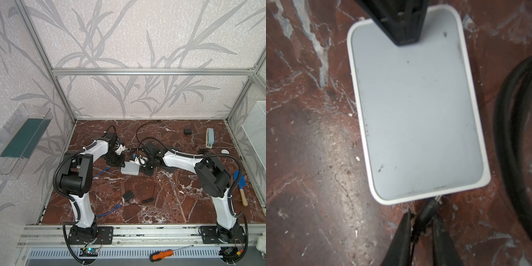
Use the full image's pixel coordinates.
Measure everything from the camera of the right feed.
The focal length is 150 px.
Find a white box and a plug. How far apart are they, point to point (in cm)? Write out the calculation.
White box: at (414, 110), depth ≈ 8.9 cm
Plug: at (427, 210), depth ≈ 9.4 cm
Difference in the image plane ≈ 5.9 cm
Depth difference = 9.4 - 8.9 = 0.5 cm
Straight-line distance = √(difference in the image plane² + depth difference²) = √(5.9² + 0.5²) = 5.9 cm
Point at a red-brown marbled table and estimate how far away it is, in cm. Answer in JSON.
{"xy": [292, 149], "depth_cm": 11.1}
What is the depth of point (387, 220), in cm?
10.8
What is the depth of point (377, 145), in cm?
8.8
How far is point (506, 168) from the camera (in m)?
0.063
